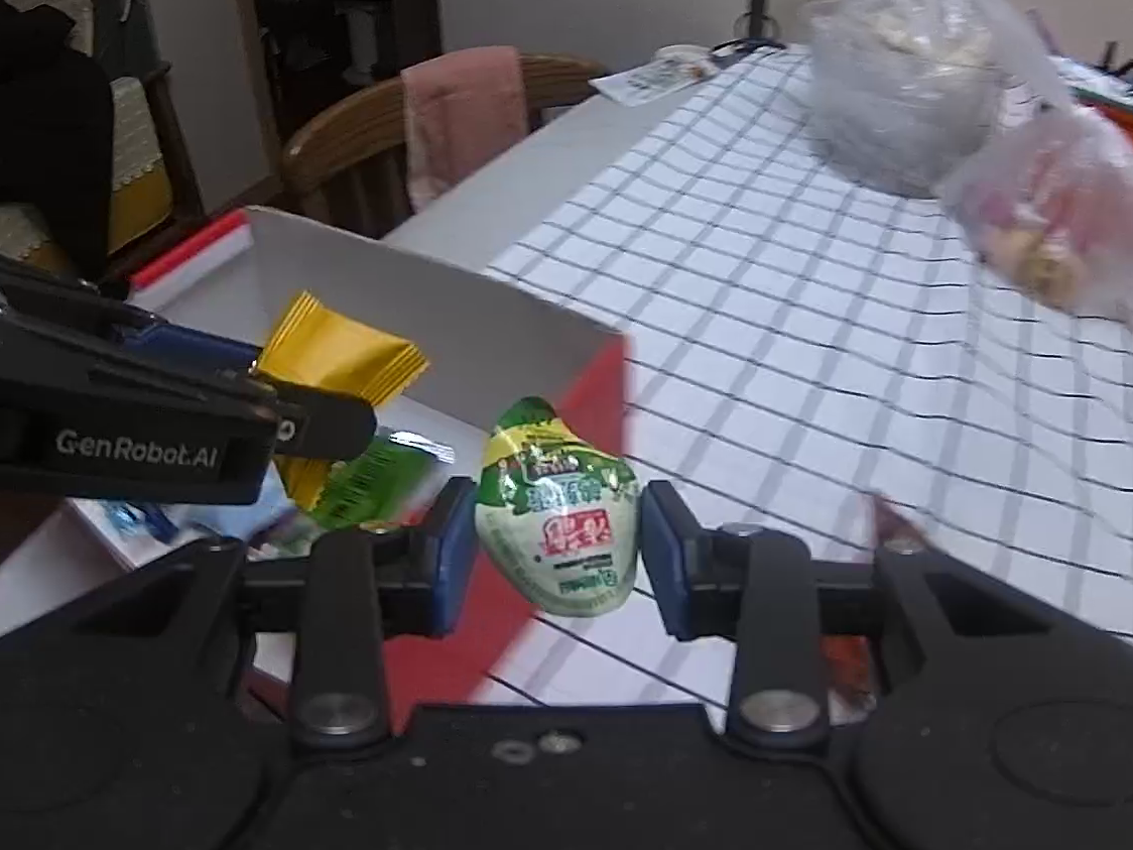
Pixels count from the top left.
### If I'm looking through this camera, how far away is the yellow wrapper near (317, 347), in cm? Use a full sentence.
The camera sees the yellow wrapper near (317, 347) at a depth of 20.6 cm.

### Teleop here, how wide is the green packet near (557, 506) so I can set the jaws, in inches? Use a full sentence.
The green packet near (557, 506) is roughly 1.4 in across.

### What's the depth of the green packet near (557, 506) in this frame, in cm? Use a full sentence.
Looking through the camera, the green packet near (557, 506) is about 13.6 cm away.

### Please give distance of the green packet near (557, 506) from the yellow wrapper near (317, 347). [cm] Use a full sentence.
The 3D distance between the green packet near (557, 506) and the yellow wrapper near (317, 347) comes to 10.3 cm.

